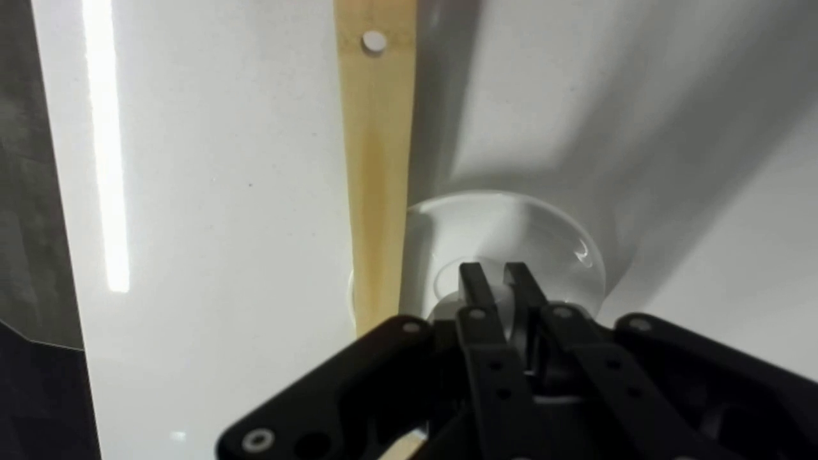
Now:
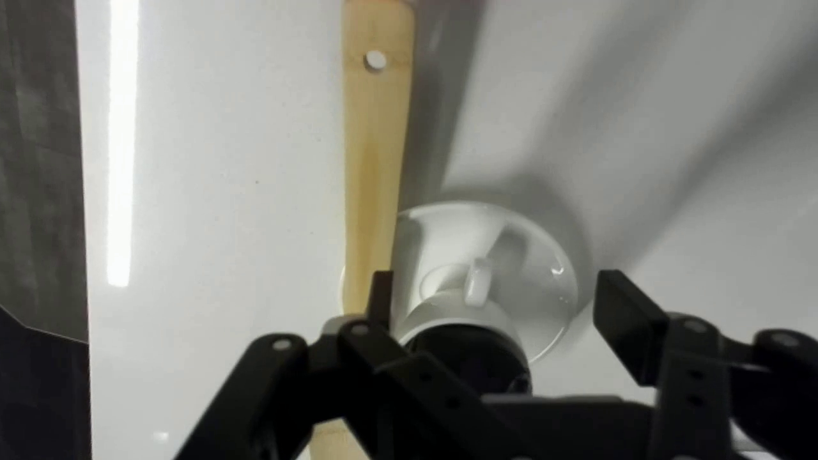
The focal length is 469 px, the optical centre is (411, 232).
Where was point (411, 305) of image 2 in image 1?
[427, 305]
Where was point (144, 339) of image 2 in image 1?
[145, 358]
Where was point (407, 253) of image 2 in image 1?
[418, 250]
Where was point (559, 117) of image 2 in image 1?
[578, 91]
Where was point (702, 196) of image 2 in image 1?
[735, 166]
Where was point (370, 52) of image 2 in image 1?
[368, 33]
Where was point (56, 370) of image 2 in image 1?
[64, 381]
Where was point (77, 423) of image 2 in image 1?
[91, 431]
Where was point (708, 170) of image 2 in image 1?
[741, 138]
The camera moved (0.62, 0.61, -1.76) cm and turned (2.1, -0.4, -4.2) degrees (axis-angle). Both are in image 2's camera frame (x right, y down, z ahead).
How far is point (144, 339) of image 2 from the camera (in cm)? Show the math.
Same point in image 1: (145, 358)
Lens distortion: small
Without the rotation = (145, 358) rotated by (-2.1, 0.4, 4.2) degrees = (138, 356)
Disparity in y = 356 - 339 = 17 px
Pixels from centre = 356 - 232 = 124 px
Depth = (focal length · move down - pixels from centre · move ahead) / disparity = (469 · 0.61 - 124 · (-1.76)) / 17 = (286.09 - (-218.24)) / 17 = 504.33 / 17 = 29.7 cm
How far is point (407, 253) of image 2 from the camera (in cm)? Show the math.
Same point in image 1: (418, 250)
Lens distortion: small
Without the rotation = (418, 250) rotated by (-2.1, 0.4, 4.2) degrees = (419, 268)
Disparity in y = 268 - 253 = 15 px
Pixels from centre = 268 - 232 = 36 px
Depth = (focal length · move down - pixels from centre · move ahead) / disparity = (469 · 0.61 - 36 · (-1.76)) / 15 = (286.09 - (-63.36)) / 15 = 349.45 / 15 = 23.3 cm
